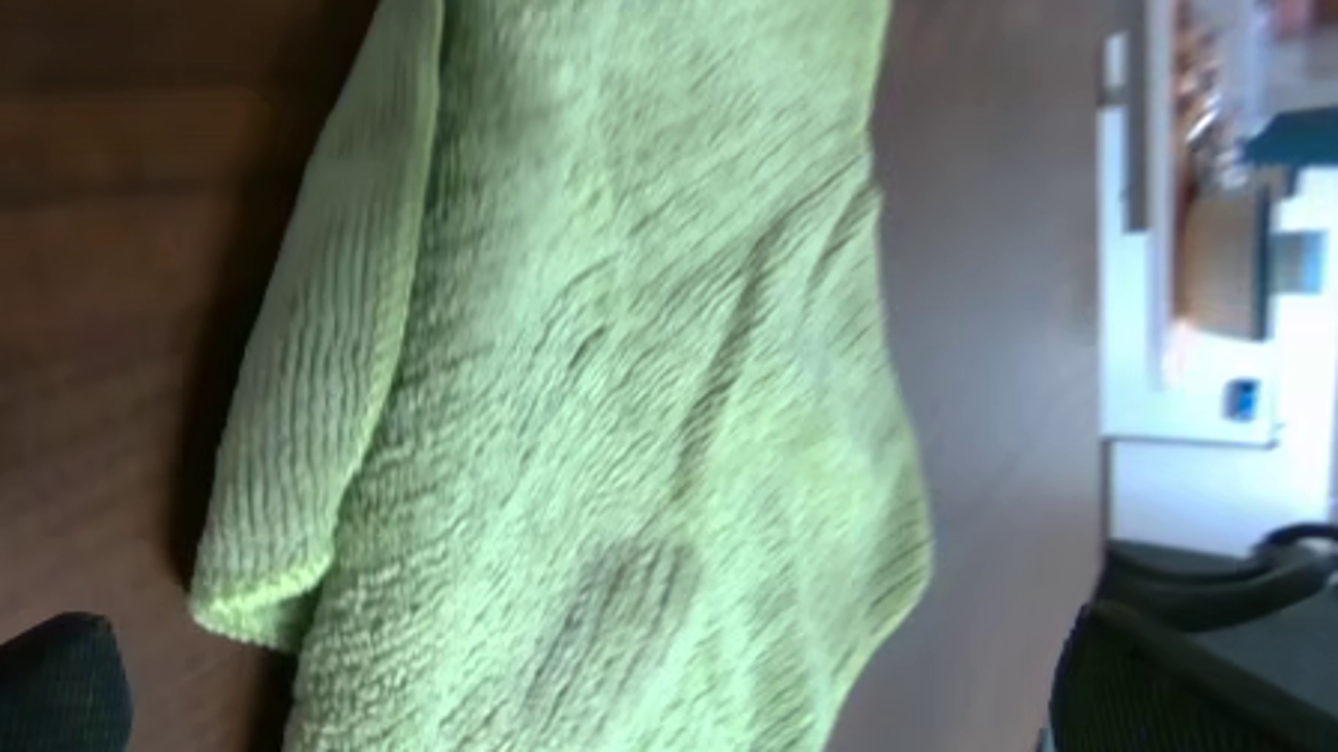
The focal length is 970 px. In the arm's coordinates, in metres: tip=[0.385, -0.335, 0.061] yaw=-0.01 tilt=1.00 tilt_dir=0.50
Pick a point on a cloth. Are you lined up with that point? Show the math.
Cloth: pixel (625, 371)
Spot straight below the gripper: (222, 554)
Gap right in the picture ≈ 0.106 m
Gap up in the picture ≈ 0.017 m
Picture right, in the arm's axes = (cos(yaw), sin(yaw)) = (cos(-0.01), sin(-0.01)) = (1.000, -0.010)
Picture up, in the arm's axes = (-sin(yaw), cos(yaw)) = (0.010, 1.000)
Move = gap right × picture right + gap up × picture up = 0.106 × (1.000, -0.010) + 0.017 × (0.010, 1.000) = (0.106, 0.016) m
New position = tip + move = (0.385, -0.335) + (0.106, 0.016) = (0.491, -0.319) m
Length of the move = √(0.106² + 0.016²) = 0.107 m
Lined up (within 0.02 m)? 0.107 ≥ 0.02, so no
